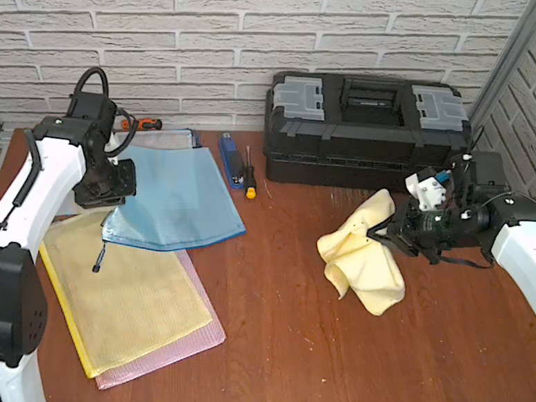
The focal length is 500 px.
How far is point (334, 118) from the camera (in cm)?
101.2
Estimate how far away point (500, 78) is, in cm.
111.2
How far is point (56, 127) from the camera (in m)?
0.660
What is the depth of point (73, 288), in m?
0.956
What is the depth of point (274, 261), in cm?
100.4
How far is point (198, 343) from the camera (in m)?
0.885
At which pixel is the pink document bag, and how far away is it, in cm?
(211, 336), 89.5 cm
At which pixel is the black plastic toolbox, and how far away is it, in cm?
(330, 129), 99.6 cm
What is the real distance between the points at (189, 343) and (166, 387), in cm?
8.3
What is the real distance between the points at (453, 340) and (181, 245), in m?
0.532
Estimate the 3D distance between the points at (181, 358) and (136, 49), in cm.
65.3
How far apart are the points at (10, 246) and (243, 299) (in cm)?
54.2
